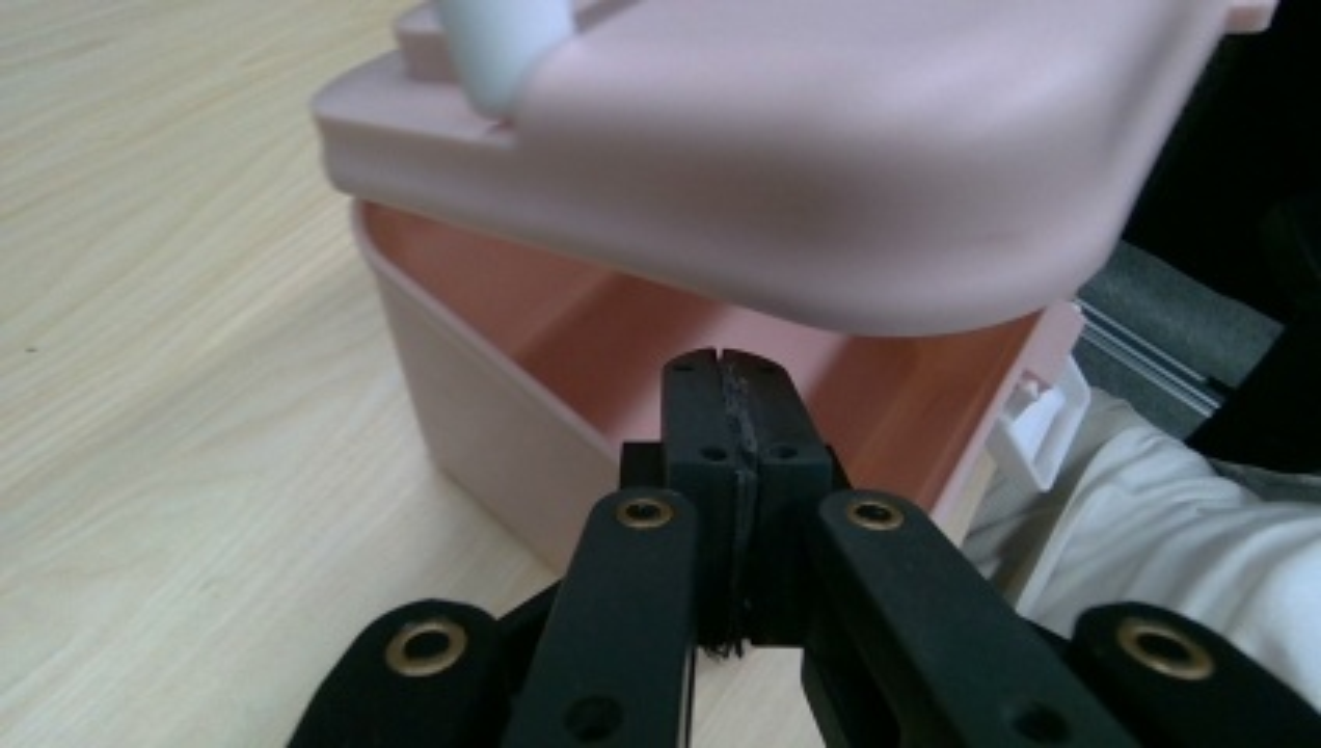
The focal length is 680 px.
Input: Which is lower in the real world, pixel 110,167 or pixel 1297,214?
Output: pixel 110,167
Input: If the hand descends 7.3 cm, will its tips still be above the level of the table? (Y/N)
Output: Y
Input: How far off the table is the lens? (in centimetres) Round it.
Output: 26 cm
